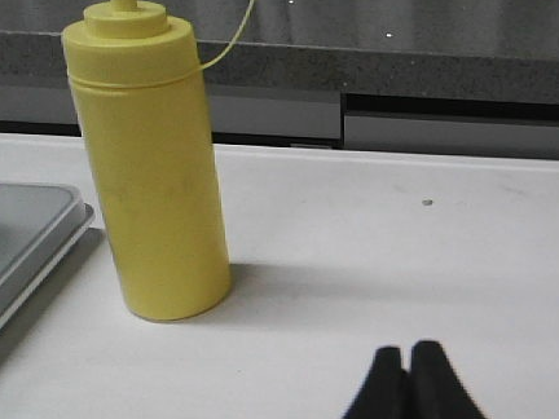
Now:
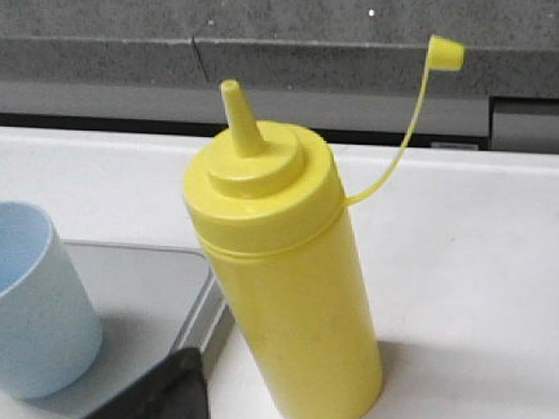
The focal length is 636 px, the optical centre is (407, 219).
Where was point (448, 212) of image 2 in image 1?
[301, 184]
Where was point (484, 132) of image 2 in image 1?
[337, 134]
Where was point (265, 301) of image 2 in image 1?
[124, 140]
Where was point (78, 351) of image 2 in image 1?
out of view
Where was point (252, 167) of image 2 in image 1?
[124, 15]
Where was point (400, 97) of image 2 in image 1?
[264, 98]
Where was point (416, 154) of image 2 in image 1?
[276, 150]
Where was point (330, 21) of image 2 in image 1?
[203, 29]
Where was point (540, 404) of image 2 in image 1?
[369, 298]
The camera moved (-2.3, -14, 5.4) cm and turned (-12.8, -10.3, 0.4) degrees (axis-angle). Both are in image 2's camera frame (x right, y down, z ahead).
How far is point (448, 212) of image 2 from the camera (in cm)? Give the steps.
Same point in image 1: (301, 184)
Lens distortion: small
Without the rotation = (301, 184) rotated by (12.8, 10.3, -0.4) degrees = (414, 39)
Parallax in y = 39 - 212 = -173 px
Pixels from centre = 39 - 219 = -180 px
Depth = (focal length * move down - pixels from centre * move ahead) / parallax = (636 * (-14) - (-180) * 5.4) / (-173) = (-8904 - (-972)) / (-173) = -7932 / (-173) = 45.8 cm
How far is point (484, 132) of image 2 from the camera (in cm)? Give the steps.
Same point in image 1: (337, 134)
Lens distortion: small
Without the rotation = (337, 134) rotated by (12.8, 10.3, -0.4) degrees = (450, -17)
Parallax in y = -17 - 132 = -149 px
Pixels from centre = -17 - 219 = -236 px
Depth = (focal length * move down - pixels from centre * move ahead) / parallax = (636 * (-14) - (-236) * 5.4) / (-149) = (-8904 - (-1274.4)) / (-149) = -7629.6 / (-149) = 51.2 cm
